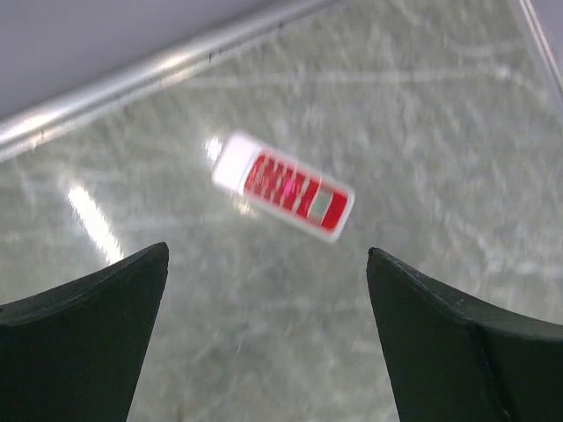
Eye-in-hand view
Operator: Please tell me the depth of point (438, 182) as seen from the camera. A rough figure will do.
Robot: The distance from the camera to point (438, 182) comes out to 37 centimetres.
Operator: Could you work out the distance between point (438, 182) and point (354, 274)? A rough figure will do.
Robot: From point (438, 182) to point (354, 274) it is 14 centimetres.
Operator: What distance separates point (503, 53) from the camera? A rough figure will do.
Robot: The camera is separated from point (503, 53) by 38 centimetres.
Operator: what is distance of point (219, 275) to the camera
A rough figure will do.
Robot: Looking through the camera, point (219, 275) is about 32 centimetres away.
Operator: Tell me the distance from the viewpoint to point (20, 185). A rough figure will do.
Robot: The camera is separated from point (20, 185) by 29 centimetres.
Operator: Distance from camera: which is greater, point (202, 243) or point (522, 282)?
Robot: As for point (202, 243) and point (522, 282), the farther away is point (522, 282).
